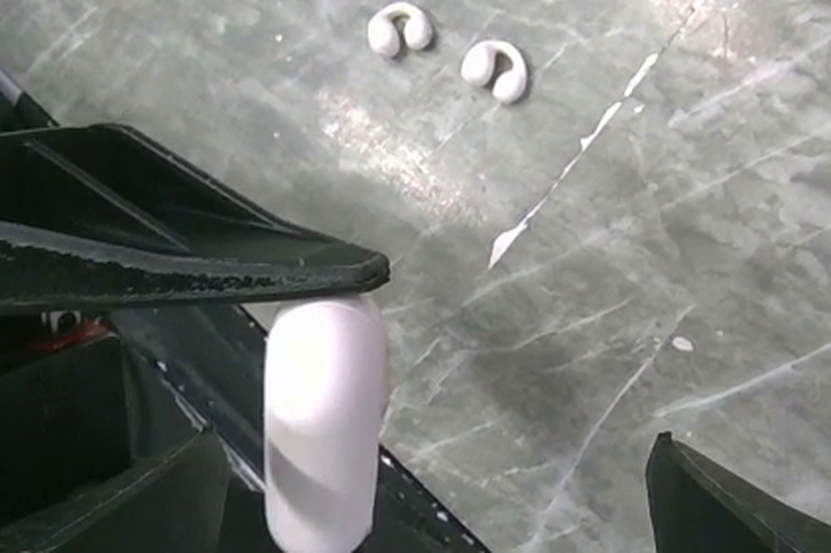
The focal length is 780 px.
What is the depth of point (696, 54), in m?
0.300
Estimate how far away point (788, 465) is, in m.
0.312
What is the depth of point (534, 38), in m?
0.322
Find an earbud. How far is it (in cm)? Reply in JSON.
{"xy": [481, 58], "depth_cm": 32.0}
